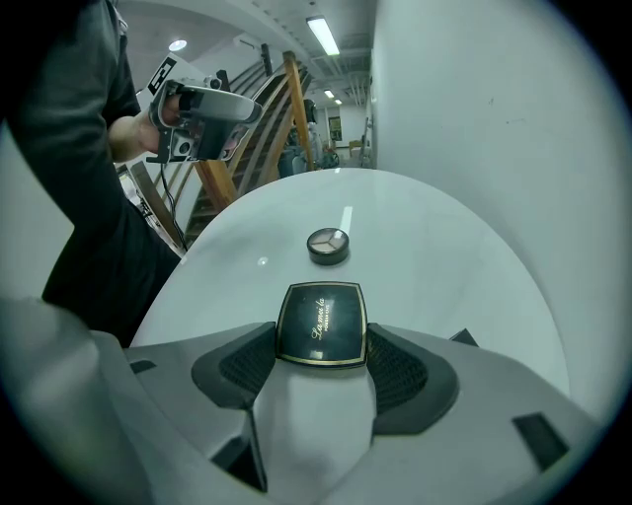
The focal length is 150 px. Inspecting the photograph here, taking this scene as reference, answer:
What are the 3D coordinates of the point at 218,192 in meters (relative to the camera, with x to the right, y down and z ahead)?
(-0.683, -0.421, 0.912)

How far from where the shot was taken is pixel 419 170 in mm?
639

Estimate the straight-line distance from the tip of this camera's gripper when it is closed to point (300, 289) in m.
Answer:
0.025

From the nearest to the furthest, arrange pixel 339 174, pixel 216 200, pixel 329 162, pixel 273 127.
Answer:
pixel 339 174 → pixel 216 200 → pixel 273 127 → pixel 329 162

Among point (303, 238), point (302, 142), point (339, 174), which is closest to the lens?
point (303, 238)

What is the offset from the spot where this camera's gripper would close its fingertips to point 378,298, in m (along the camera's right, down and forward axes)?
(0.066, -0.010, 0.021)

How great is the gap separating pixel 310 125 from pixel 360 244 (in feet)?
10.867

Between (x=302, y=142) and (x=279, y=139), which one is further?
(x=302, y=142)

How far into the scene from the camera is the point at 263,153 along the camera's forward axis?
155.9cm

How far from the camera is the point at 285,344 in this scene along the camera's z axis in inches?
3.57

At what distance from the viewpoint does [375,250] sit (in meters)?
0.171

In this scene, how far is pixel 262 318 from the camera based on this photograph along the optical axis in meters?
0.132

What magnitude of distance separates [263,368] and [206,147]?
274mm

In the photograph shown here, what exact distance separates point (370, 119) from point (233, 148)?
11.494 feet

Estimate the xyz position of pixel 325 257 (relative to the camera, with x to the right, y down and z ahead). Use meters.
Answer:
(0.012, 0.007, 0.163)

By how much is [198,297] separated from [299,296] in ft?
0.494

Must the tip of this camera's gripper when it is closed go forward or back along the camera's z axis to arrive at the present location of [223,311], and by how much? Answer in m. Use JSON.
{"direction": "forward", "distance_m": 0.036}

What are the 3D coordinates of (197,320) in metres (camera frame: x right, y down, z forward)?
(-0.136, 0.079, 0.136)

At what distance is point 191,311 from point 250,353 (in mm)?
148

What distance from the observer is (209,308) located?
5.77 inches

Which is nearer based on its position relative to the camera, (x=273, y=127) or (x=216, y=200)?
(x=216, y=200)

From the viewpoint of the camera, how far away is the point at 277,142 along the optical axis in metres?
1.690

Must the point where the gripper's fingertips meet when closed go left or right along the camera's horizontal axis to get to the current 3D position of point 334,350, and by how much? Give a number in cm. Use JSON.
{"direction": "right", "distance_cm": 2.0}

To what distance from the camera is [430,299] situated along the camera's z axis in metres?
0.114

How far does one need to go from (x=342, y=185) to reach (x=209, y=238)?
0.320 meters

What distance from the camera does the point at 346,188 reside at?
0.324 m

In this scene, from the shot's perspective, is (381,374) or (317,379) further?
(317,379)
